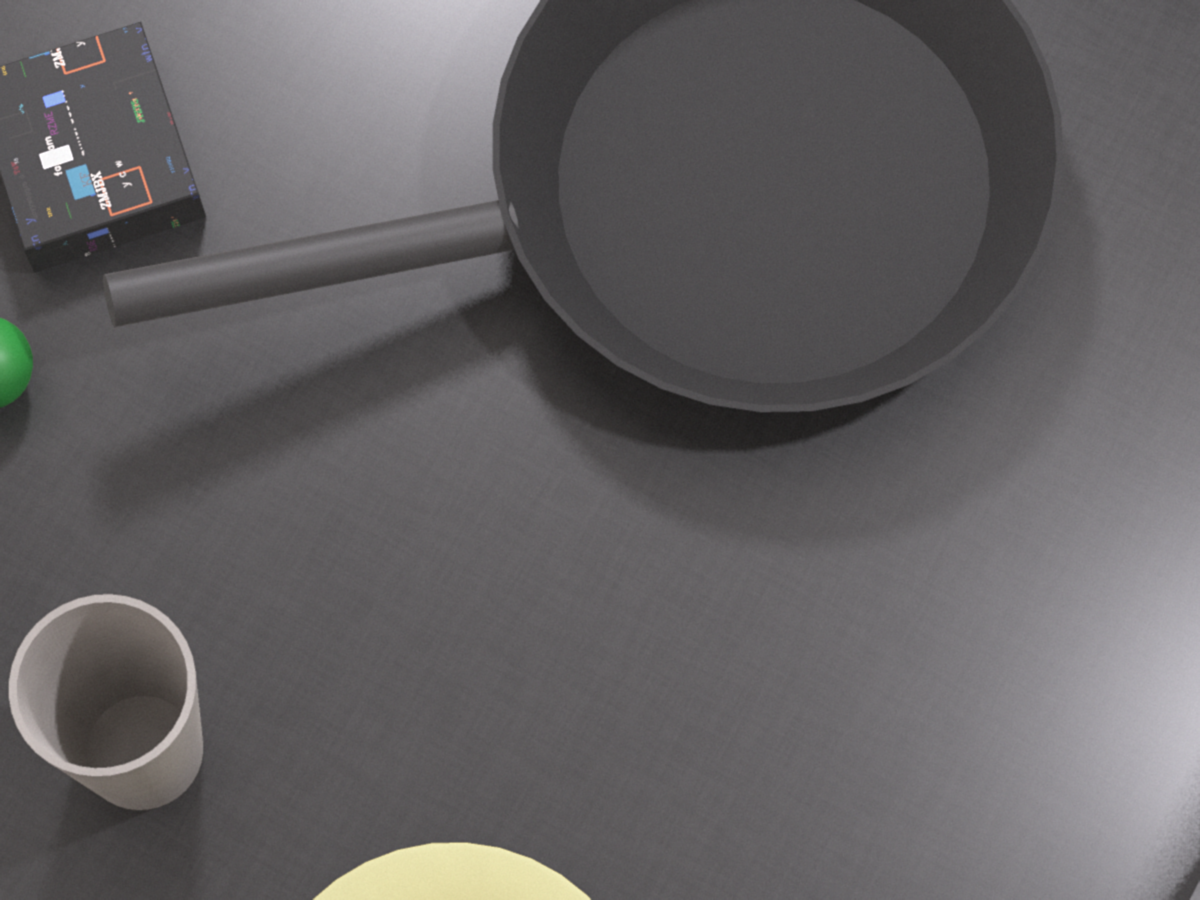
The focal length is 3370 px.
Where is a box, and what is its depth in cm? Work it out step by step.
Position in the image: (91, 149)
Endpoints: (55, 49), (118, 245)
Apparent size = √((118 - 55)² + (245 - 49)²) = 206 px
Physical size ≈ 9.0 cm
Depth = focal length · physical size / apparent size = 3370 · 9.0 / 206 = 147.2 cm
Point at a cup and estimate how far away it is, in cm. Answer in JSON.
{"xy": [111, 699], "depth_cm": 137.8}
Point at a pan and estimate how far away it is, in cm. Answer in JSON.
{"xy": [731, 193], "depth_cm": 145.2}
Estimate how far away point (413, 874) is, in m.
1.349
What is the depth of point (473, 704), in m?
1.386
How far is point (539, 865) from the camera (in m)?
1.346
